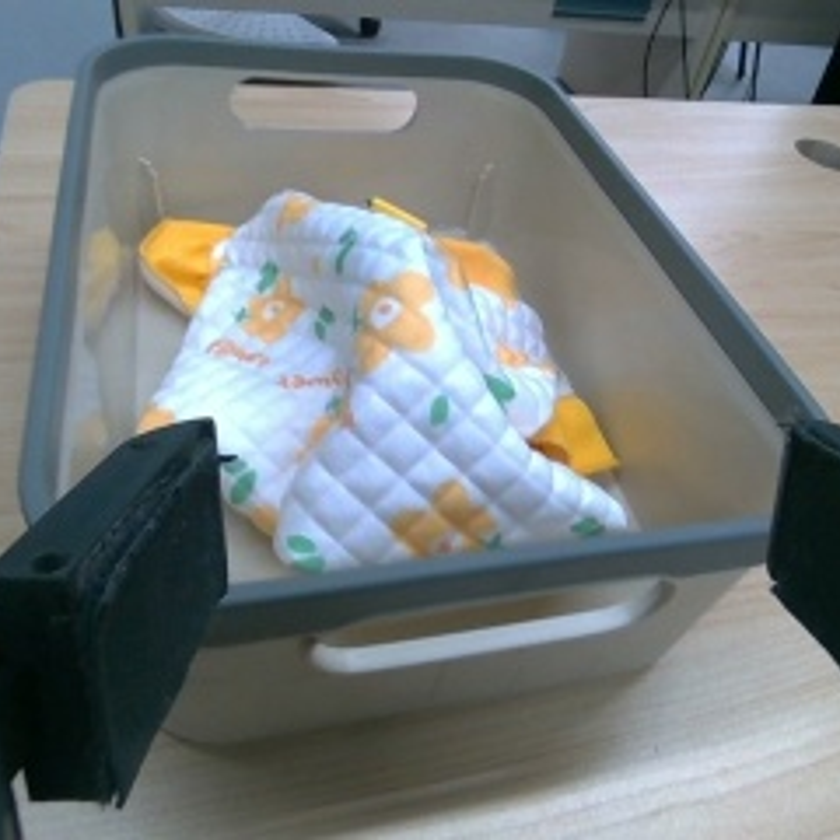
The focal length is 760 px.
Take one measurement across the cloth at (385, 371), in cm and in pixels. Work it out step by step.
Actual span ≈ 15.1 cm
Opposite edges: (152, 401), (548, 351)
Apparent span = √((548 - 152)² + (401 - 351)²) = 399 px
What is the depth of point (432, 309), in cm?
20.0
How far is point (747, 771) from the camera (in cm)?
22.3
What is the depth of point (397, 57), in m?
0.33
